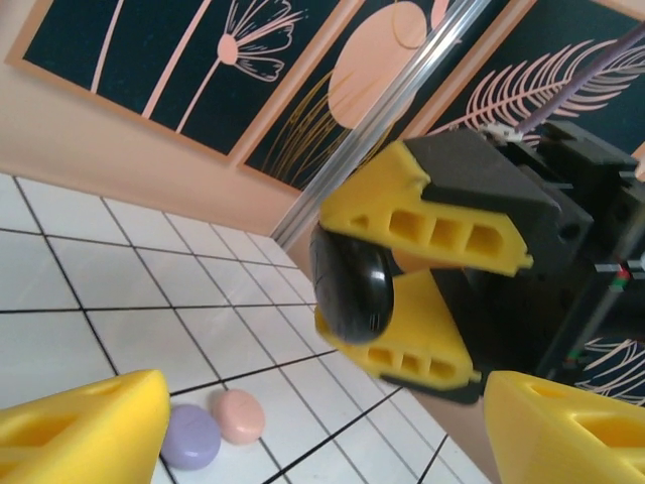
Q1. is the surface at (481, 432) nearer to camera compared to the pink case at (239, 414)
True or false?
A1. False.

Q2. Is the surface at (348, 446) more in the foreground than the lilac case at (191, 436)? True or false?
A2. False.

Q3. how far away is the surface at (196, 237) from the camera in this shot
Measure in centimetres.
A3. It's about 60.8 centimetres away.

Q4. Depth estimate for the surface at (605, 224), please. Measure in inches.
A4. Approximately 5.0 inches.

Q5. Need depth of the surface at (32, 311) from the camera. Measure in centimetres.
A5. I'd say 30.8 centimetres.

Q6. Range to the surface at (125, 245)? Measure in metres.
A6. 0.465 metres.

